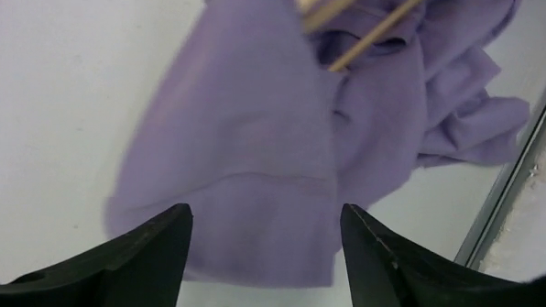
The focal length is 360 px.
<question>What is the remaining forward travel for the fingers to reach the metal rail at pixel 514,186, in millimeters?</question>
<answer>100</answer>
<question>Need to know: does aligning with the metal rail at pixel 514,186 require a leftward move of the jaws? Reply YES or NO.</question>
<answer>NO</answer>
